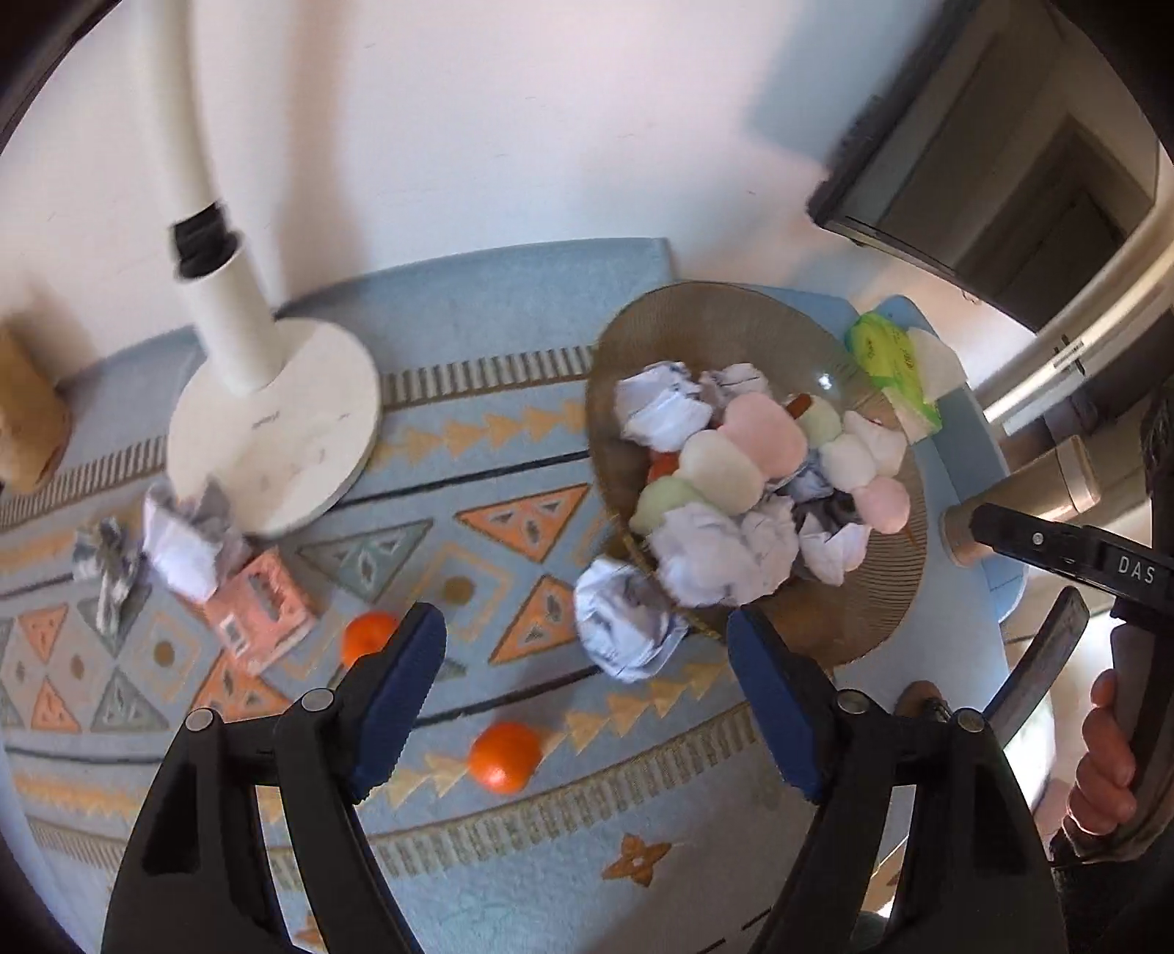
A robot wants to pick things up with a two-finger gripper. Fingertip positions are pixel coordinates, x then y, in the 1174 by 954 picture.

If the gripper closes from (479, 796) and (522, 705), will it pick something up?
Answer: Yes

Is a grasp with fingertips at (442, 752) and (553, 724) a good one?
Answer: Yes

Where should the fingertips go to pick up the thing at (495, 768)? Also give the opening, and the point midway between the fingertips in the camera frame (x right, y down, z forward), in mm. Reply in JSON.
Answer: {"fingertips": [[453, 772], [553, 727]], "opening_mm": 58, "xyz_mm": [-41, 133, 202]}

